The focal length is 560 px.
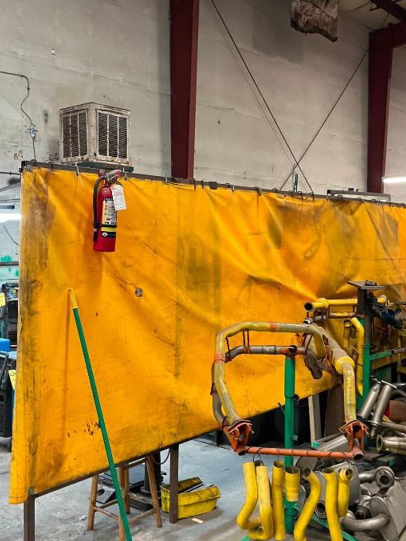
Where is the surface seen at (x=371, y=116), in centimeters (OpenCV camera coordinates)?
(350, -319, 1174)

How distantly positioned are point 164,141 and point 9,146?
2275mm

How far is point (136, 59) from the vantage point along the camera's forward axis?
733cm

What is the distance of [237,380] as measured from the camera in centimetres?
391

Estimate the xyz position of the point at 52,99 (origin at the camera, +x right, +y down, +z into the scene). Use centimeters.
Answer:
(-173, -197, 646)

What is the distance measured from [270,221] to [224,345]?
4.30 feet

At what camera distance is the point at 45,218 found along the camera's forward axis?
2.75m

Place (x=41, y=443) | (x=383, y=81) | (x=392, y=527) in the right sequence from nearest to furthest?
(x=41, y=443), (x=392, y=527), (x=383, y=81)

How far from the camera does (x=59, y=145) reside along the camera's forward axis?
6339mm

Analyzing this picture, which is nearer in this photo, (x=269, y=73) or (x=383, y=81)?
(x=269, y=73)

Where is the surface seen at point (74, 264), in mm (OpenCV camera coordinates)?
(-660, -31, 2882)

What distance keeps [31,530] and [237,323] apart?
160cm

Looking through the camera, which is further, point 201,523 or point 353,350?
point 353,350

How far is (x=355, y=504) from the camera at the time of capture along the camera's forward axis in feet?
11.6

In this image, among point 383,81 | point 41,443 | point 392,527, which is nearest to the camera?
point 41,443

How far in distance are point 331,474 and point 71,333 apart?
61.9 inches

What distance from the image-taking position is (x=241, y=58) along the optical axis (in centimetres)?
877

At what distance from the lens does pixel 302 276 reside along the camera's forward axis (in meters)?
4.55

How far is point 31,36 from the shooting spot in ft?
20.5

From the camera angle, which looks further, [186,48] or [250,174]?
[250,174]

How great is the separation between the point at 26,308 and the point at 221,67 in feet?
22.0

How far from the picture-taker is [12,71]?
20.1 feet

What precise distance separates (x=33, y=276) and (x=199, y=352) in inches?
51.9
